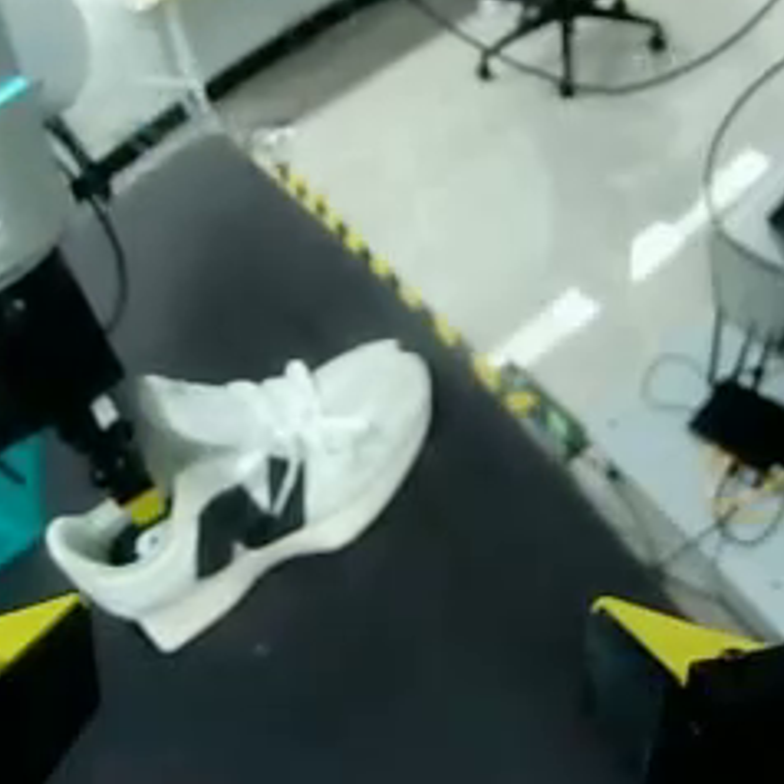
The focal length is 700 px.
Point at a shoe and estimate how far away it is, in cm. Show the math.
Location: (294, 459)
Edges: (191, 384), (296, 555)
Apparent size = sqrt((296 - 191)^2 + (555 - 384)^2) = 201 px
Physical size: about 13.6 cm
Distance = focal length * physical size / apparent size = 700 * 13.6 / 201 = 47.4 cm
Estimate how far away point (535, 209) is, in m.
1.769
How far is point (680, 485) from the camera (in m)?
1.030
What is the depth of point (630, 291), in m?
1.451
